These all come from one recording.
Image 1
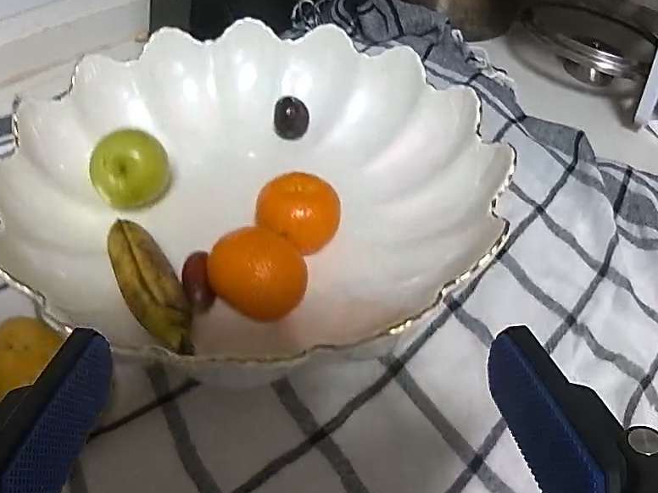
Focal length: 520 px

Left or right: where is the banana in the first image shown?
Left
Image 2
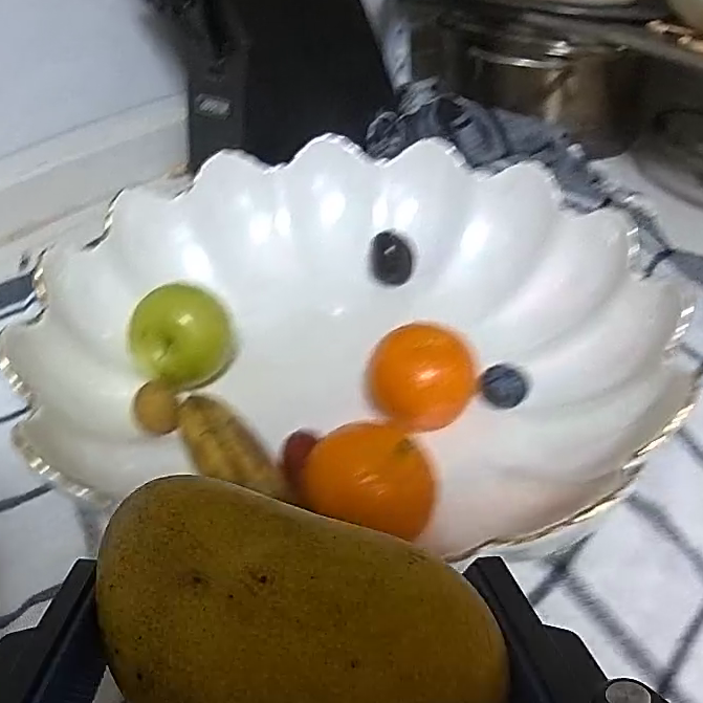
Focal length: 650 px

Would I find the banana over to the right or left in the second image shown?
Left
